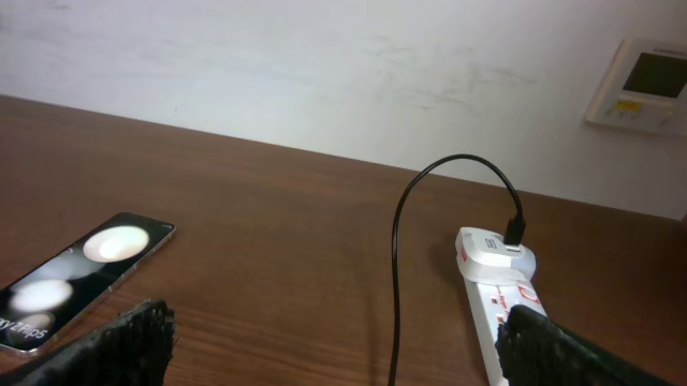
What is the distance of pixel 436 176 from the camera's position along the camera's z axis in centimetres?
62.7

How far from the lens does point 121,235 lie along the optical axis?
35.7cm

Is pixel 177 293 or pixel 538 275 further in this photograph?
pixel 538 275

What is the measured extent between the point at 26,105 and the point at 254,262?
595mm

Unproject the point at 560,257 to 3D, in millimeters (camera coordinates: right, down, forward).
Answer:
(291, 87, 456)

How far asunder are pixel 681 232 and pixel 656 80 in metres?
0.264

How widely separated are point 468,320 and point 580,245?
272 millimetres

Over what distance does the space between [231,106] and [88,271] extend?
383mm

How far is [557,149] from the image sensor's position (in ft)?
1.933

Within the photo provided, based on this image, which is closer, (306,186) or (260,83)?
(306,186)

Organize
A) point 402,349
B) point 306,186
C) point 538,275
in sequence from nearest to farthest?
point 402,349 < point 538,275 < point 306,186

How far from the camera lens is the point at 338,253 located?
1.299 feet

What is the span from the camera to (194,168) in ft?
1.705

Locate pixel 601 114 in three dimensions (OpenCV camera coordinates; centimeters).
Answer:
(41.0, -12.2, 54.1)

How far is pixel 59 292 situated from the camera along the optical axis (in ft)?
0.938

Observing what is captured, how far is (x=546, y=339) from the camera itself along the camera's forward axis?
2.98 inches

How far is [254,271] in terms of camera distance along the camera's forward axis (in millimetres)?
350

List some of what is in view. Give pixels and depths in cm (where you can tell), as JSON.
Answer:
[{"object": "wall panel", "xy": [645, 79], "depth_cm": 51.0}, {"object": "cable", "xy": [395, 267]}]
